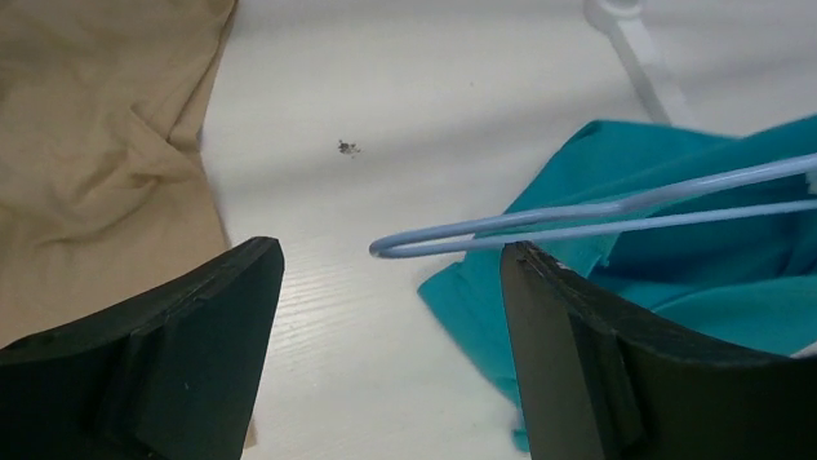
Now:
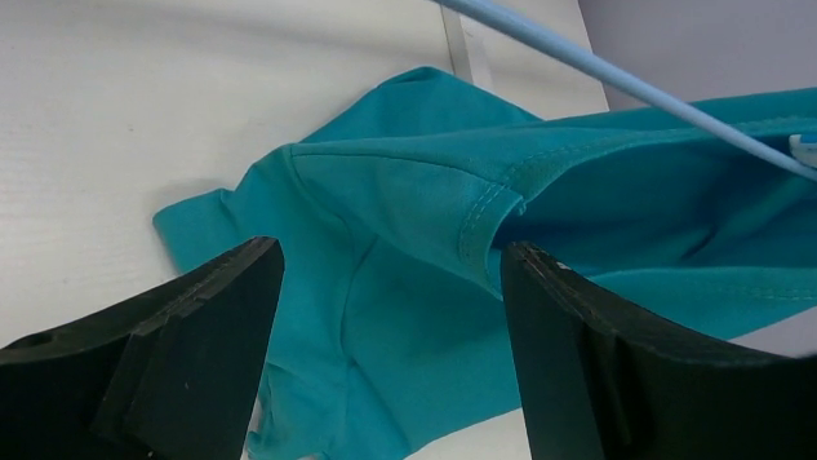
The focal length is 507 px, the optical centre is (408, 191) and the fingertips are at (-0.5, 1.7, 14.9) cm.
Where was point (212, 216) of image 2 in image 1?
[453, 283]
